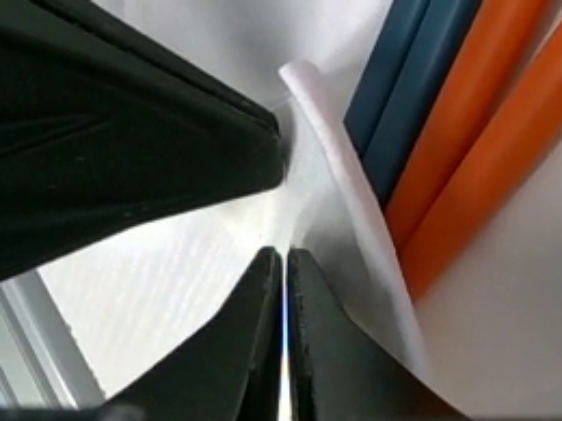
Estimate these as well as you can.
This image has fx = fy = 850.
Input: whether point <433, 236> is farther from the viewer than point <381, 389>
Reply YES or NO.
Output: YES.
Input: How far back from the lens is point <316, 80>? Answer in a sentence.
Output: The estimated depth of point <316, 80> from the camera is 144 millimetres.
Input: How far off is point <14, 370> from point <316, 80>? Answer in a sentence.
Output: The actual distance between point <316, 80> and point <14, 370> is close to 202 millimetres.
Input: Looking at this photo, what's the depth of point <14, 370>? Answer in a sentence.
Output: The z-distance from the camera to point <14, 370> is 301 millimetres.
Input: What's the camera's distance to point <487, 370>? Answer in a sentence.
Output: Looking through the camera, point <487, 370> is about 136 millimetres away.
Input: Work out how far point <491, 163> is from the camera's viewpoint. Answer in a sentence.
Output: The depth of point <491, 163> is 123 millimetres.
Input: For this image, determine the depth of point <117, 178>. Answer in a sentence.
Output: Relative to the camera, point <117, 178> sits at a depth of 153 millimetres.
